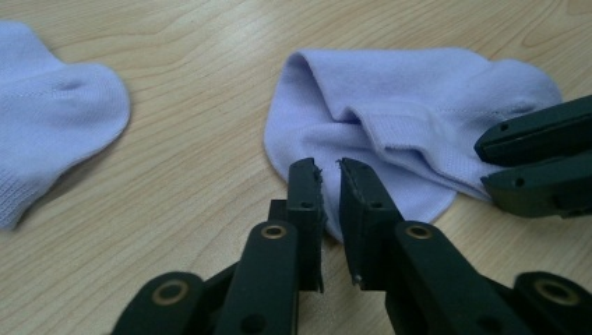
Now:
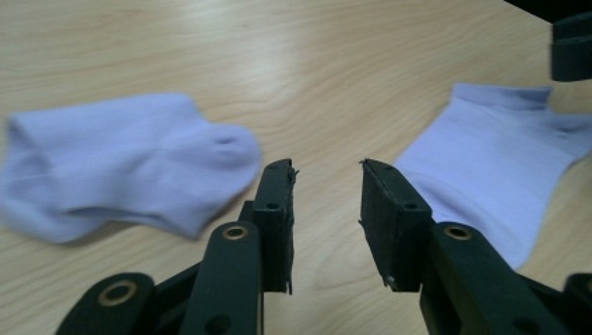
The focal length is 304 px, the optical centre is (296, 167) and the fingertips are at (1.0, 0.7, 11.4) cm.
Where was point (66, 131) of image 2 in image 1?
out of view
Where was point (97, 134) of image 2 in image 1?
out of view
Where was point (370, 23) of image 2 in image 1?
out of view
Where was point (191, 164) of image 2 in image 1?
[14, 121]
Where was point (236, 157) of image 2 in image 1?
[85, 107]
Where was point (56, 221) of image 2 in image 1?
out of view
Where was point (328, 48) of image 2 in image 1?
out of view
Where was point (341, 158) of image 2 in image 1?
[249, 103]
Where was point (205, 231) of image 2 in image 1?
[32, 216]
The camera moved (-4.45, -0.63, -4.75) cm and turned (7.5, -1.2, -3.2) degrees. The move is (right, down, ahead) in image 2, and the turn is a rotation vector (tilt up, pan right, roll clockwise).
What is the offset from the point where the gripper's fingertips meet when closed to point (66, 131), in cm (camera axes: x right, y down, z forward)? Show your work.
Same point in image 1: out of view, so can't triangulate
Estimated depth: about 14.8 cm
Right of the camera = (x - centre x) * depth / focal length = (66 - 296) * 14.8 / 304 = -11.2 cm
Down from the camera = (y - centre y) * depth / focal length = (131 - 167) * 14.8 / 304 = -1.8 cm
Offset = (right, down, depth) - fingertips = (-11.2, -1.8, 14.8) - (1.0, 0.7, 11.4) = (-12.2, -2.5, 3.4) cm
Between the fingers? no
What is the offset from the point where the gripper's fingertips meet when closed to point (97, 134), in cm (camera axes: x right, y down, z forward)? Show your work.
Same point in image 1: out of view, so can't triangulate
Estimated depth: about 15.4 cm
Right of the camera = (x - centre x) * depth / focal length = (97 - 296) * 15.4 / 304 = -10.1 cm
Down from the camera = (y - centre y) * depth / focal length = (134 - 167) * 15.4 / 304 = -1.7 cm
Offset = (right, down, depth) - fingertips = (-10.1, -1.7, 15.4) - (1.0, 0.7, 11.4) = (-11.1, -2.4, 4.0) cm
Between the fingers? no
